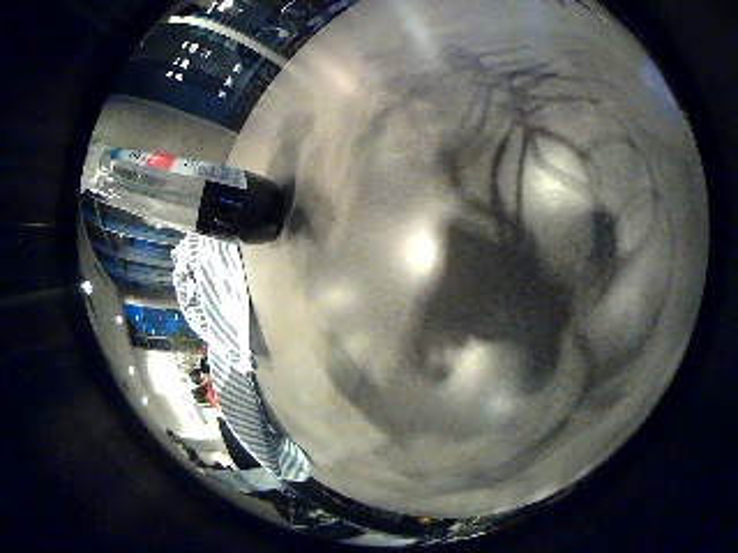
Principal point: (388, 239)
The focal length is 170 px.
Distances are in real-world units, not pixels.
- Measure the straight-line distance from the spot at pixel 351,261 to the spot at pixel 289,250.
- 2.4 inches
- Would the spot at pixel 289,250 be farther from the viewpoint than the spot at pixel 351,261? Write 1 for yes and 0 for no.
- 1
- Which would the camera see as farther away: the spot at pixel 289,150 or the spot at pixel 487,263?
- the spot at pixel 289,150
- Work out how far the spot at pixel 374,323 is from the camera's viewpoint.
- 2.8 inches
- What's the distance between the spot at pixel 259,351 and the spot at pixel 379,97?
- 9.8 inches
